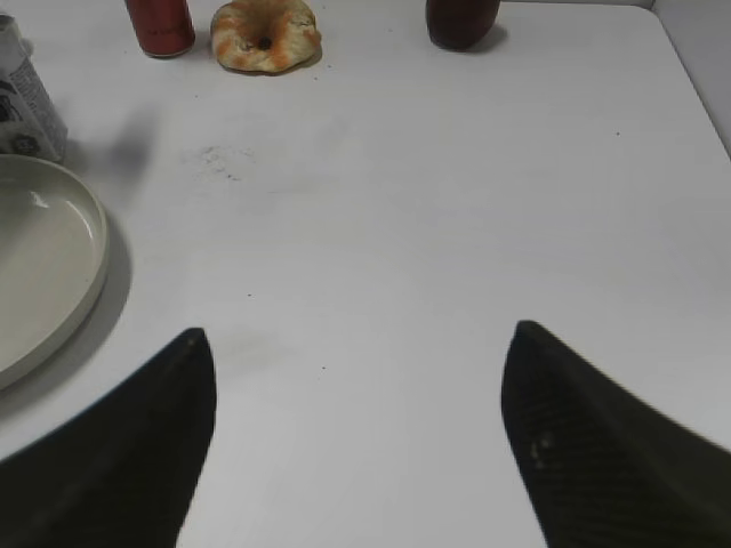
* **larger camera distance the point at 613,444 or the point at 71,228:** point at 71,228
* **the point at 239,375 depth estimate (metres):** 0.35
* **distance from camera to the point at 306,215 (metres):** 0.44
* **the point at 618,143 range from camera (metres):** 0.47
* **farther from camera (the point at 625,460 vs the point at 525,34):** point at 525,34
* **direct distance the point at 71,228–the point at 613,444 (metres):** 0.43
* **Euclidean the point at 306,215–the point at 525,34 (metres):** 0.33
